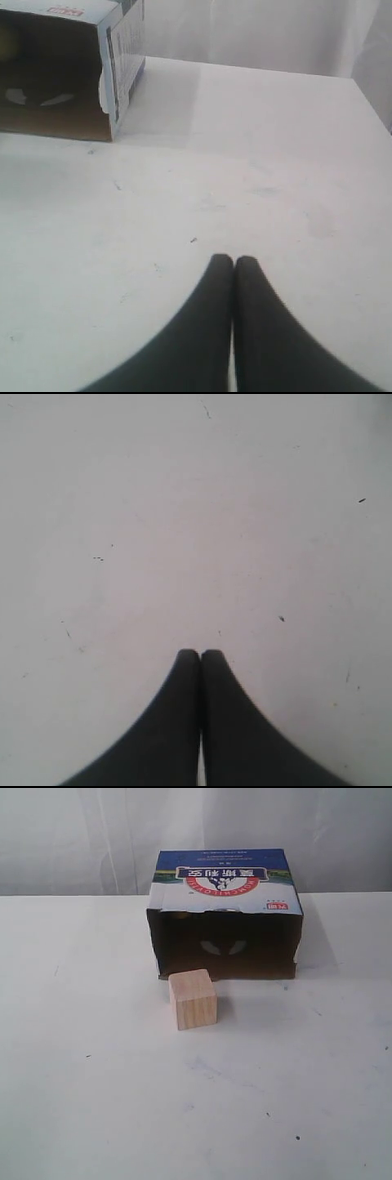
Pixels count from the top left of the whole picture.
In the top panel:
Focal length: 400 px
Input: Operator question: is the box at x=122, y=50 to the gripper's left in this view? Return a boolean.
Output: True
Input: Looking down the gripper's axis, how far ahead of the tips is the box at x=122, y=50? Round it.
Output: Close to 16 in.
